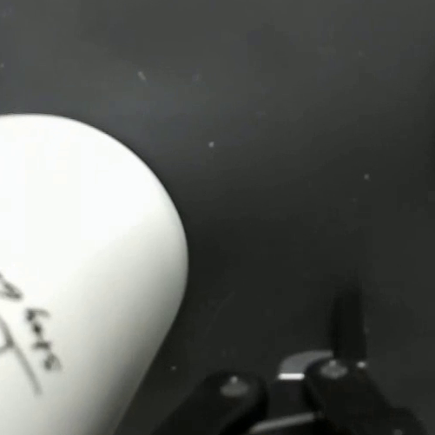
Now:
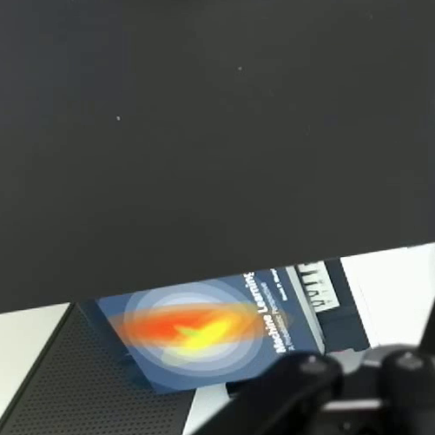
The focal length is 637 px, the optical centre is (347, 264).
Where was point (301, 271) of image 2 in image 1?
out of view
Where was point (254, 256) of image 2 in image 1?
out of view
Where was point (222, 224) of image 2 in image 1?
out of view
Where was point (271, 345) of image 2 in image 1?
out of view
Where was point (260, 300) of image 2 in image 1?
out of view
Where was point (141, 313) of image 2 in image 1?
out of view
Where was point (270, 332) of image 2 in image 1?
out of view
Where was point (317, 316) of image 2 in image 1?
out of view
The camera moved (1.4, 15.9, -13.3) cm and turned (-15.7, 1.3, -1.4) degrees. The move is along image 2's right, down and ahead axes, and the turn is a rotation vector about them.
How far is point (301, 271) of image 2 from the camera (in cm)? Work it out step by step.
In image 1: out of view, so can't triangulate
Estimated depth ≈ 80.1 cm
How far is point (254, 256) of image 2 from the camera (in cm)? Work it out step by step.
In image 1: out of view, so can't triangulate
Estimated depth ≈ 44.2 cm
